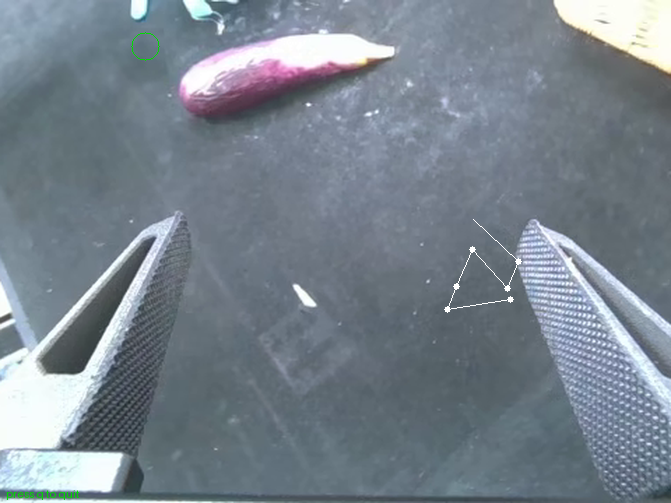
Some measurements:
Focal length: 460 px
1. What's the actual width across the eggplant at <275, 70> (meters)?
The breadth of the eggplant at <275, 70> is about 0.040 m.
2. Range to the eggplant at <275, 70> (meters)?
The z-distance from the camera to the eggplant at <275, 70> is 0.350 m.
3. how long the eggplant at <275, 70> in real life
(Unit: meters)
The real-world length of the eggplant at <275, 70> comes to approximately 0.150 m.
